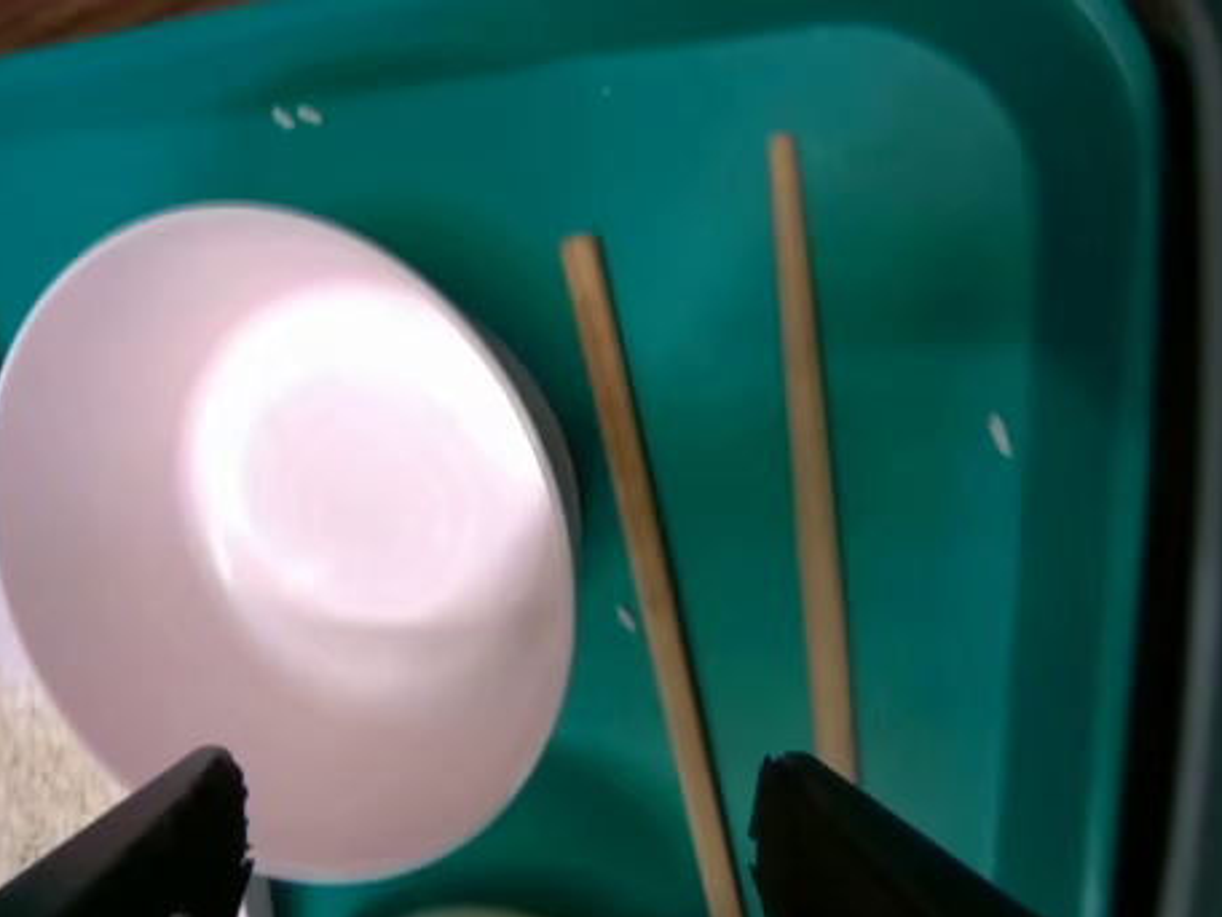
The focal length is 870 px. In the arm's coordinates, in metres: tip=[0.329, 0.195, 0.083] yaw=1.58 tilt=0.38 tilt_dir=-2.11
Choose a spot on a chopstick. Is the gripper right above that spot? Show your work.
Chopstick: at (580, 253)
Where the gripper would land: (640, 563)
Gap right in the picture ~ -0.013 m
Gap up in the picture ~ 0.059 m
Picture right, in the arm's axes = (cos(yaw), sin(yaw)) = (cos(1.58), sin(1.58)) = (-0.009, 1.000)
Picture up, in the arm's axes = (-sin(yaw), cos(yaw)) = (-1.000, -0.009)
Move = gap right * picture right + gap up * picture up = -0.013 * (-0.009, 1.000) + 0.059 * (-1.000, -0.009) = (-0.059, -0.014) m
Target = tip + move = (0.329, 0.195) + (-0.059, -0.014) = (0.270, 0.181) m
Length of the move = sqrt((-0.059)**2 + (-0.014)**2) = 0.061 m
Lined up (within 0.02 m)? 0.061 >= 0.02, so no
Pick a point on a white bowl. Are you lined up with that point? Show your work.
White bowl: at (277, 481)
Where the gripper would land: (640, 563)
Gap right in the picture ~ -0.082 m
Gap up in the picture ~ 0.010 m
Picture right, in the arm's axes = (cos(yaw), sin(yaw)) = (cos(1.58), sin(1.58)) = (-0.009, 1.000)
Picture up, in the arm's axes = (-sin(yaw), cos(yaw)) = (-1.000, -0.009)
Move = gap right * picture right + gap up * picture up = -0.082 * (-0.009, 1.000) + 0.010 * (-1.000, -0.009) = (-0.009, -0.082) m
Target = tip + move = (0.329, 0.195) + (-0.009, -0.082) = (0.320, 0.113) m
Length of the move = sqrt((-0.009)**2 + (-0.082)**2) = 0.082 m
Lined up (within 0.02 m)? 0.082 >= 0.02, so no
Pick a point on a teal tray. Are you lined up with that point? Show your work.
Teal tray: at (539, 119)
Where the gripper would land: (640, 563)
Gap right in the picture ~ -0.023 m
Gap up in the picture ~ 0.084 m
Picture right, in the arm's axes = (cos(yaw), sin(yaw)) = (cos(1.58), sin(1.58)) = (-0.009, 1.000)
Picture up, in the arm's axes = (-sin(yaw), cos(yaw)) = (-1.000, -0.009)
Move = gap right * picture right + gap up * picture up = -0.023 * (-0.009, 1.000) + 0.084 * (-1.000, -0.009) = (-0.084, -0.024) m
Target = tip + move = (0.329, 0.195) + (-0.084, -0.024) = (0.245, 0.171) m
Length of the move = sqrt((-0.084)**2 + (-0.024)**2) = 0.087 m
Lined up (within 0.02 m)? 0.087 >= 0.02, so no
